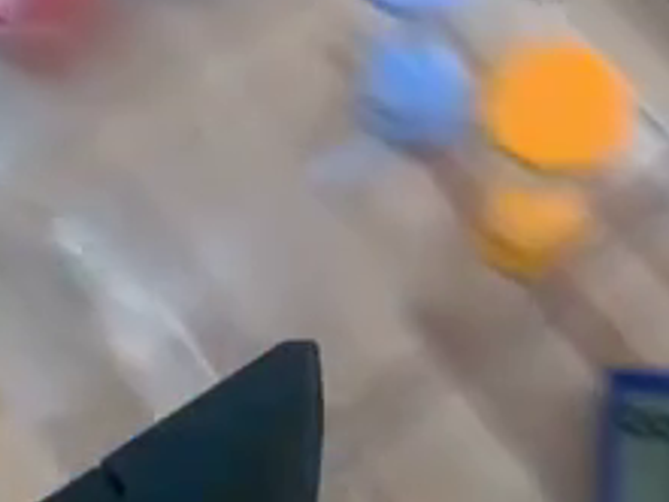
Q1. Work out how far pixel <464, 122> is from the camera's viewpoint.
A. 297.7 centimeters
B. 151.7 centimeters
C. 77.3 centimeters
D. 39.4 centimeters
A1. D. 39.4 centimeters

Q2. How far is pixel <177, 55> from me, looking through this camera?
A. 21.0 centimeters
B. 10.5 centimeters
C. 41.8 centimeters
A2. C. 41.8 centimeters

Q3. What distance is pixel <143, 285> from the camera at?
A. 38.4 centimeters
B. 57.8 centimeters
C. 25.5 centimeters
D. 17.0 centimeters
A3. A. 38.4 centimeters

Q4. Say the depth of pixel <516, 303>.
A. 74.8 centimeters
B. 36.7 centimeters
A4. B. 36.7 centimeters

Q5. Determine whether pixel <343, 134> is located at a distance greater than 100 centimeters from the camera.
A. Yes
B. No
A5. B. No

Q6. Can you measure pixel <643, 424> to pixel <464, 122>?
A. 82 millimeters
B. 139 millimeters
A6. B. 139 millimeters

